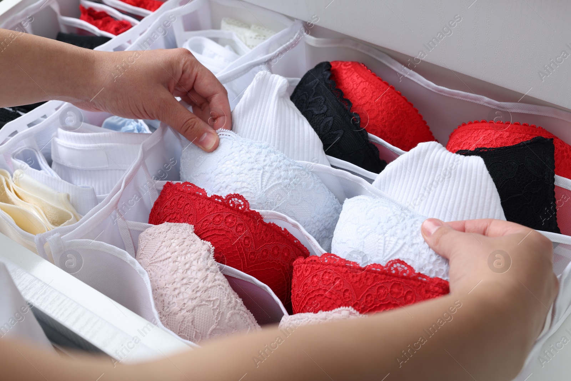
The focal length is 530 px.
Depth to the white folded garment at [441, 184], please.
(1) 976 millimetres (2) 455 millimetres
2
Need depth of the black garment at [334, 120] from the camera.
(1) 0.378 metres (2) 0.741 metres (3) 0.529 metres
3
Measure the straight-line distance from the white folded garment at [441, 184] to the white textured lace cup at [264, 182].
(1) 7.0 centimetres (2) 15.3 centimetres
2
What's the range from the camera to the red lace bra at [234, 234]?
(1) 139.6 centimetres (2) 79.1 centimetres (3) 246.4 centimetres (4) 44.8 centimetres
4
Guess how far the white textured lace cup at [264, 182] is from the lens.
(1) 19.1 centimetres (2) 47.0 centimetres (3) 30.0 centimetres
2
